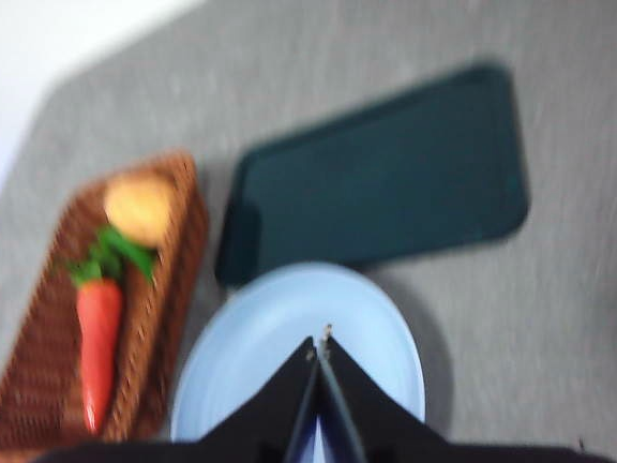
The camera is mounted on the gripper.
**To get my fingers lined up with the light blue plate located at x=287, y=305, which way and how far do I move sideways?**
2.5 centimeters to the left to line up with the light blue plate located at x=287, y=305.

**Forward distance along the tool axis, fingertips to the potato located at x=135, y=203?**
31.4 centimeters or so.

**Along the gripper's forward direction, how far do the fingertips have left to the light blue plate located at x=287, y=305?**
22.6 centimeters or so.

**The gripper must shift which way to line up with the potato located at x=135, y=203, left or right?**
Pretty sure it's left.

